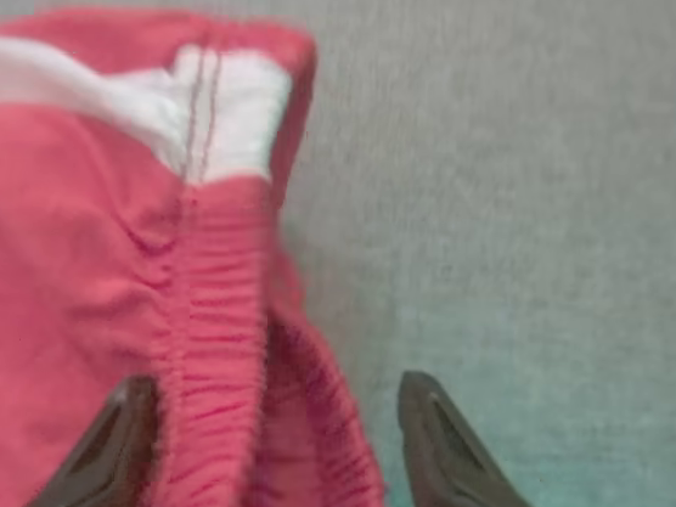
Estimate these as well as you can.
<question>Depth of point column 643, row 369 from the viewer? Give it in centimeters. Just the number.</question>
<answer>12.2</answer>
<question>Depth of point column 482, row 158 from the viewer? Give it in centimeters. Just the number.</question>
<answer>15.4</answer>
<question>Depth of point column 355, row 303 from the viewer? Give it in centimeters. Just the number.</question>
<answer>13.0</answer>
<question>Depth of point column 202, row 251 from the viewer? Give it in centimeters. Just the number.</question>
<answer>10.4</answer>
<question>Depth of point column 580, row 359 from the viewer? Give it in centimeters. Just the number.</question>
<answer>12.3</answer>
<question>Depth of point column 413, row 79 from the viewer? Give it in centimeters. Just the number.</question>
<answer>17.2</answer>
